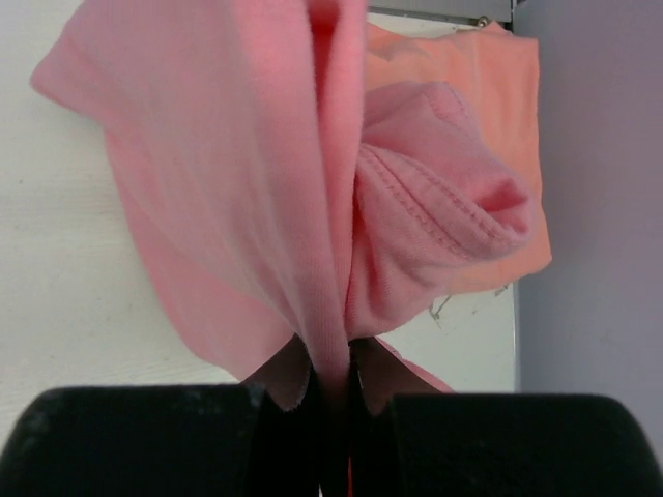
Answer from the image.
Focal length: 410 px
Estimate how far from the lens pixel (430, 345) is. In m, please. A rough figure will do.
0.38 m
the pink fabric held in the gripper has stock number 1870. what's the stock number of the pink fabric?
1870
How far from the camera would you say pixel (538, 356) is, in m? A rough figure will do.
0.44 m
Taking 0.2 m as the threshold, is pixel (591, 364) beyond it from the camera?
yes
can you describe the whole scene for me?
a black two-fingered gripper at the bottom pinches a draped pink cloth that fills the middle of the view. behind it, a peachy-orange cloth lies on a whitish surface. a plain greyish-purple area runs down the right side.
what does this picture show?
a dark gripper is holding up a bunched piece of pink fabric over a pale surface, with an orange piece of cloth lying behind it.
Does pixel (106, 468) appear deeper in the image than the salmon-orange t-shirt at (487, 93)?
no
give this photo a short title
gripper holding pink fabric
